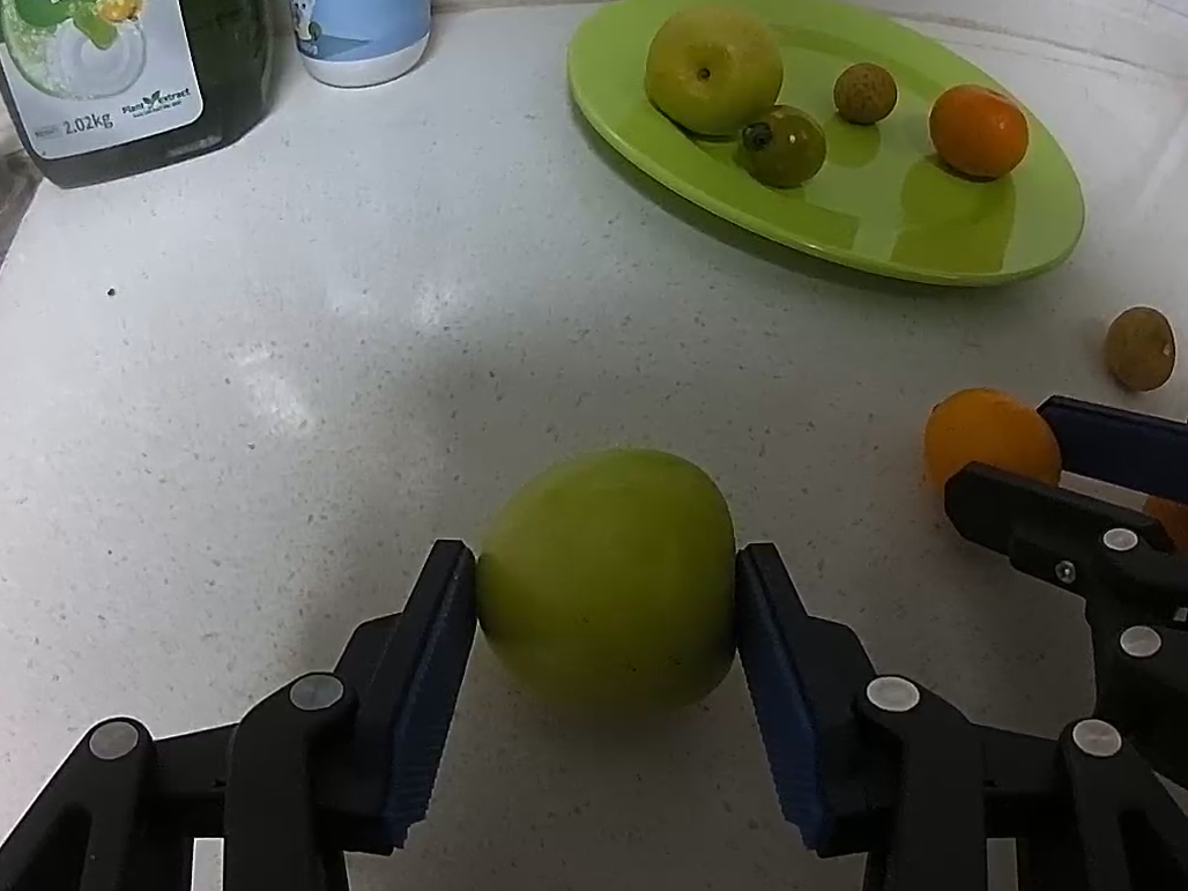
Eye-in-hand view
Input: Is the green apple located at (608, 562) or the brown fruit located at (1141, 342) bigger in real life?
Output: green apple
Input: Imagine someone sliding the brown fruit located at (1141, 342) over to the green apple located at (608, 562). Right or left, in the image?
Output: left
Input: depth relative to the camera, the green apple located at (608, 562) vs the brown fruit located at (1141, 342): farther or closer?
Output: closer
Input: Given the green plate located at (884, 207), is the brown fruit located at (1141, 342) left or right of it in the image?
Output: right
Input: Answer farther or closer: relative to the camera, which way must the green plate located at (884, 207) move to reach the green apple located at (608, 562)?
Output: closer
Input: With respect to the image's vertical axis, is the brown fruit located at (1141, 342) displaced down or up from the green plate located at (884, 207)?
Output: down
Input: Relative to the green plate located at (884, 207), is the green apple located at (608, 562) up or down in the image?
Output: down
